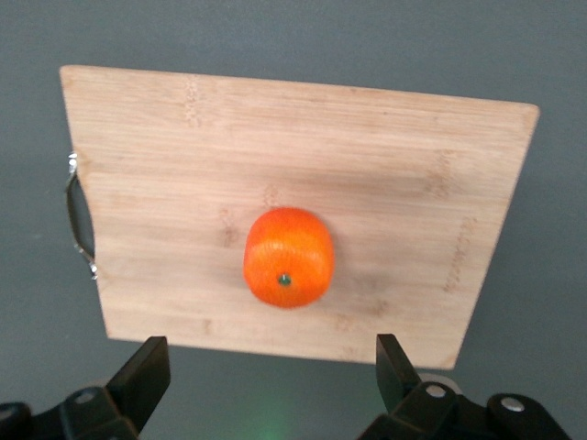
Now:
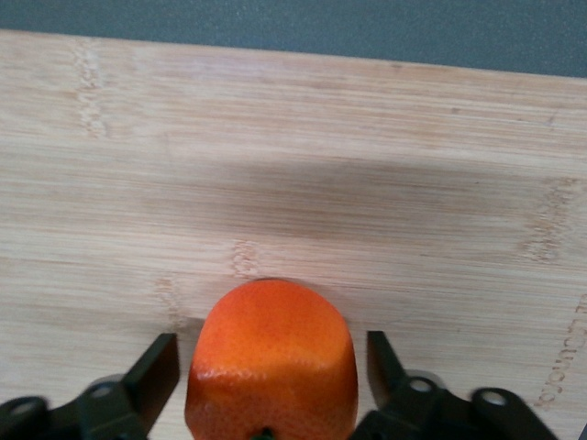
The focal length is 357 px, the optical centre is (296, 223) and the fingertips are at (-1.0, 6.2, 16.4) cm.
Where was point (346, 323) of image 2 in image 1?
[329, 234]
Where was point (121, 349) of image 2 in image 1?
[195, 254]
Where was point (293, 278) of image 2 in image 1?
[299, 207]
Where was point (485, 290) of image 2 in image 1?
[409, 215]
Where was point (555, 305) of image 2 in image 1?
[449, 224]
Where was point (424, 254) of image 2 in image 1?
[372, 193]
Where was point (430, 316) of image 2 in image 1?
[378, 232]
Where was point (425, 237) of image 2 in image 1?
[372, 183]
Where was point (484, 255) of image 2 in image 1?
[406, 194]
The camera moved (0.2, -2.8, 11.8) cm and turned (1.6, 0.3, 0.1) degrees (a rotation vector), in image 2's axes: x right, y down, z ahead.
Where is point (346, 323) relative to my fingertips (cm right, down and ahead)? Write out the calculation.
In image 1: (329, 234)
Lens distortion: small
Corrected for the turn = (329, 234) rotated by (-1.6, -0.3, -0.1) degrees = (327, 244)
Shift in y = 244 - 323 = -79 px
Pixels from centre = 244 - 223 = 21 px
Depth = (focal length * move down - pixels from centre * move ahead) / shift = (357 * (-2.8) - 21 * 11.8) / (-79) = (-999.6 - 247.8) / (-79) = -1247.4 / (-79) = 15.8 cm
Right of the camera = (x - centre x) * depth / focal length = (346 - 296) * 15.8 / 357 = 2.2 cm
Down from the camera = (y - centre y) * depth / focal length = (323 - 223) * 15.8 / 357 = 4.4 cm
Offset = (right, down, depth) - fingertips = (2.2, 4.4, 15.8) - (-1.0, 6.2, 16.4) = (3.2, -1.8, -0.6) cm
Is that point where the fingertips would close? maybe
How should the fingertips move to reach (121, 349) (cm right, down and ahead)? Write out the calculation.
In image 1: (195, 254)
Lens distortion: small
Corrected for the turn = (195, 254) rotated by (-1.6, -0.3, -0.1) degrees = (193, 264)
Shift in y = 264 - 349 = -85 px
Pixels from centre = 264 - 223 = 41 px
Depth = (focal length * move down - pixels from centre * move ahead) / shift = (357 * (-2.8) - 41 * 11.8) / (-85) = (-999.6 - 483.8) / (-85) = -1483.4 / (-85) = 17.5 cm
Right of the camera = (x - centre x) * depth / focal length = (121 - 296) * 17.5 / 357 = -8.6 cm
Down from the camera = (y - centre y) * depth / focal length = (349 - 223) * 17.5 / 357 = 6.2 cm
Offset = (right, down, depth) - fingertips = (-8.6, 6.2, 17.5) - (-1.0, 6.2, 16.4) = (-7.6, 0.0, 1.1) cm
Is that point where the fingertips would close? no
